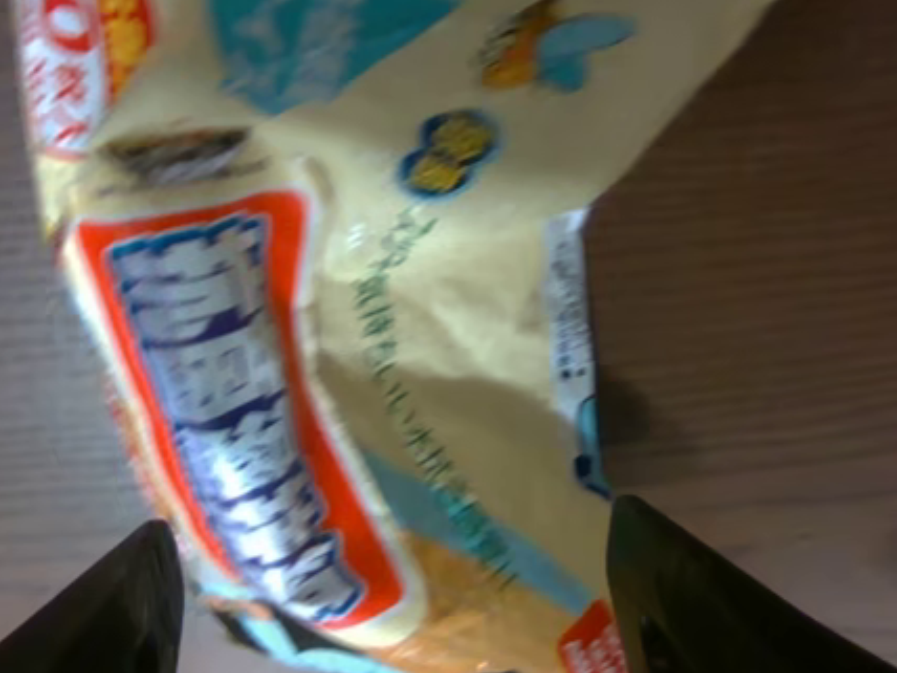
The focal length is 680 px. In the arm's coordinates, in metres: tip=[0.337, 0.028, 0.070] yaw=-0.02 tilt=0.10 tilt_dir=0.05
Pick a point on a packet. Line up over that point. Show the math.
Packet: pixel (336, 122)
Spot straight below the gripper: (354, 415)
Gap right in the image ≈ -0.002 m
Gap up in the image ≈ 0.057 m
Image right, in the arm's axes = (cos(yaw), sin(yaw)) = (cos(-0.02), sin(-0.02)) = (1.000, -0.020)
Image up, in the arm's axes = (-sin(yaw), cos(yaw)) = (0.020, 1.000)
Move = gap right × image right + gap up × image up = -0.002 × (1.000, -0.020) + 0.057 × (0.020, 1.000) = (-0.001, 0.057) m
Target = tip + move = (0.337, 0.028) + (-0.001, 0.057) = (0.336, 0.085) m
Length of the move = √((-0.001)² + 0.057²) = 0.057 m
Already lined up (within 0.02 m)? 0.057 ≥ 0.02, so no
